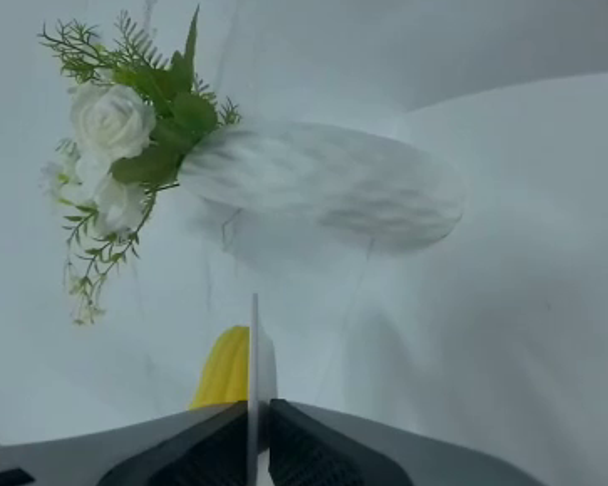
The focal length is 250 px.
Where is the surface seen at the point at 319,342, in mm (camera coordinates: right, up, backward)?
(27, -156, -381)

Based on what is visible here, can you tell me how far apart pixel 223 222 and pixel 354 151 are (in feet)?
0.662

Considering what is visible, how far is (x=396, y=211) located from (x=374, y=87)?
0.193m

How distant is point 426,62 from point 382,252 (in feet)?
0.792

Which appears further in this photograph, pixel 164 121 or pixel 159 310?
pixel 159 310

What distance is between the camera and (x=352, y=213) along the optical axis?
17.3 centimetres

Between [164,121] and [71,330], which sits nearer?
[164,121]

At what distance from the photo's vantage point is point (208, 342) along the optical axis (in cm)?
36.4

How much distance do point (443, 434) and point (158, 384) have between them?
1.547 ft

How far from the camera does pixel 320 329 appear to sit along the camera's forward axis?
1.224ft

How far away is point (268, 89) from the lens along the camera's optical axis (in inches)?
10.67

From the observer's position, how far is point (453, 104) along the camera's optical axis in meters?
0.206

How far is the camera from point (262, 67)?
26.2cm

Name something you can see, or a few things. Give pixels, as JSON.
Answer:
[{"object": "plate", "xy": [253, 346]}, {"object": "corn", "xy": [225, 367]}]

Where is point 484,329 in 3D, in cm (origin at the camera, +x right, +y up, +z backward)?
(11.7, -5.1, -14.2)

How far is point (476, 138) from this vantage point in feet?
0.579

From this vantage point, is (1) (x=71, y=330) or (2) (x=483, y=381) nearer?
(2) (x=483, y=381)

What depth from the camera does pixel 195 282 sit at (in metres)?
0.331
